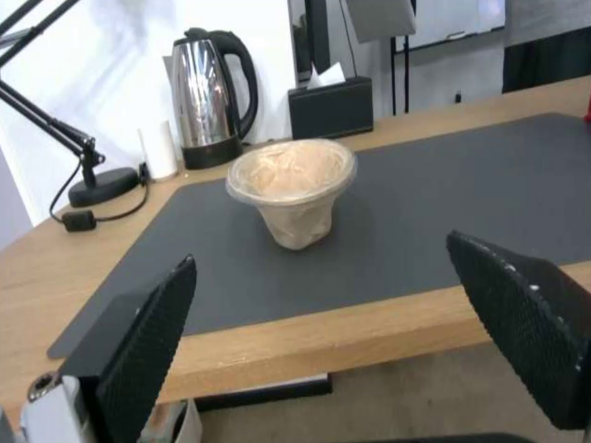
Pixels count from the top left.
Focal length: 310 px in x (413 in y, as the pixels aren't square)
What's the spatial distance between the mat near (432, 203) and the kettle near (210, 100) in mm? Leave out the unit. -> 519
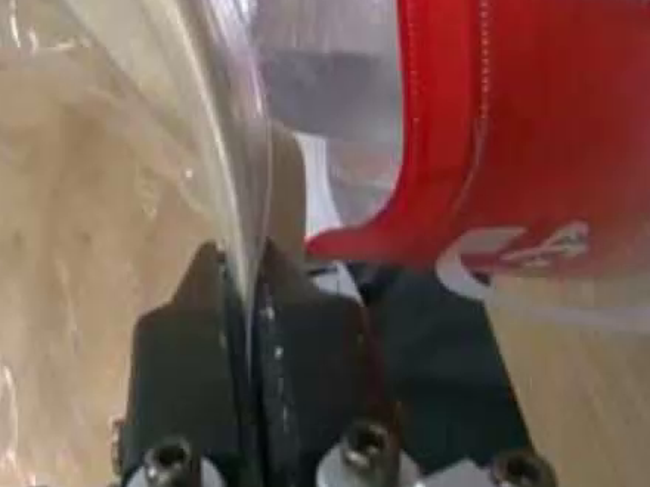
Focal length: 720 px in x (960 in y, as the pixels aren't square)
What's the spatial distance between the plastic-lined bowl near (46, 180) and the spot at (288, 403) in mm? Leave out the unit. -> 105
